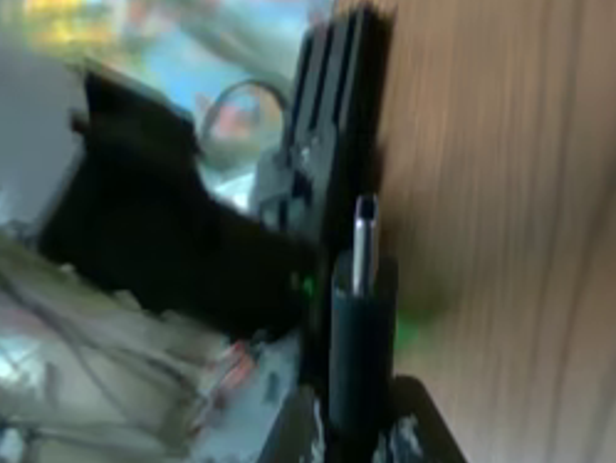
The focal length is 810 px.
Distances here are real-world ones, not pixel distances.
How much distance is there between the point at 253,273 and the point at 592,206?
16.1 cm

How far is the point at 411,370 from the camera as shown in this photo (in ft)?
1.250

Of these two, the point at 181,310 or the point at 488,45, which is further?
the point at 488,45

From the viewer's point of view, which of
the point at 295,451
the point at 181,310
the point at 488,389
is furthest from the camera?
the point at 181,310

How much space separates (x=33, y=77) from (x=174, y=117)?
7.4cm

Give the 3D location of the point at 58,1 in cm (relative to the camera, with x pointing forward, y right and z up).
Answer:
(117.1, -36.8, 34.1)

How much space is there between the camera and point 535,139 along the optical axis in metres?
0.381

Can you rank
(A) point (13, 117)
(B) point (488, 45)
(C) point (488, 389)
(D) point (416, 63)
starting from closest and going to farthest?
(A) point (13, 117) → (C) point (488, 389) → (B) point (488, 45) → (D) point (416, 63)

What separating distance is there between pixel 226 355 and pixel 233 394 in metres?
0.020

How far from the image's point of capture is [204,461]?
393 millimetres

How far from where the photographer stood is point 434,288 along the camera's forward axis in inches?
15.42

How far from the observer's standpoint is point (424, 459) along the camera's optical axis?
79mm

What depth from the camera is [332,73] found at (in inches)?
19.73

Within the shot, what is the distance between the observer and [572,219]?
13.64 inches

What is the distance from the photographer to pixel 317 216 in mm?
435

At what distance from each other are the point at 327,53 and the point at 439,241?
17.8cm

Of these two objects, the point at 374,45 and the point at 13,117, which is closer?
the point at 13,117

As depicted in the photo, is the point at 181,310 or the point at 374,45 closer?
the point at 181,310

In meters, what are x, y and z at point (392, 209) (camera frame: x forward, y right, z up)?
(0.440, 0.047, 0.013)

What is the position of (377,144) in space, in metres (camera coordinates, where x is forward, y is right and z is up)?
(0.476, 0.042, 0.052)

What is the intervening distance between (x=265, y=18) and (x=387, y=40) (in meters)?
0.639

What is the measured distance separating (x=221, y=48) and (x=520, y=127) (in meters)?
0.873

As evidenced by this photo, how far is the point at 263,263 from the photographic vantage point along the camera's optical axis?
0.400 meters
